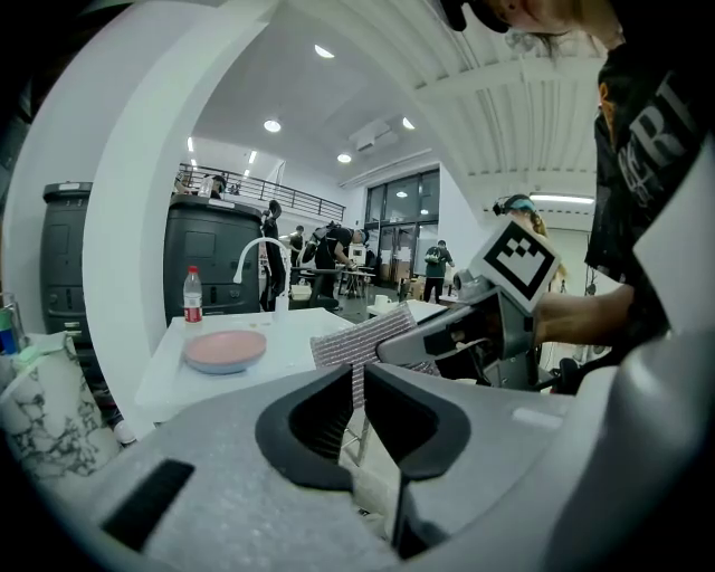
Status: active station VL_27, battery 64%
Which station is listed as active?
VL_27
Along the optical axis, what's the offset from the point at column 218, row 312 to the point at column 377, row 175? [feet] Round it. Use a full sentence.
Subtracting the depth of the point at column 218, row 312 from that of the point at column 377, row 175 gives 19 ft.
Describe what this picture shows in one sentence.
A fisheye view from a gripper shows a striped cloth held near a white sink counter, with people working in a large room behind it.
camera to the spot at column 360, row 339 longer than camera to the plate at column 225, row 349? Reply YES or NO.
NO
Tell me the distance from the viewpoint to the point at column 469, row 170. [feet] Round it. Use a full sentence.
The distance from the camera to the point at column 469, row 170 comes out to 8 ft.
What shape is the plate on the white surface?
The plate is round.
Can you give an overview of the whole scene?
The setting is a bright indoor space with white walls, ceiling lights and a railed upper level. In front, gripper jaws and a second handheld device are close to a piece of striped fabric, beside a white counter with a faucet and some tableware. Several people are standing or working farther back, near large dark bins and tables.
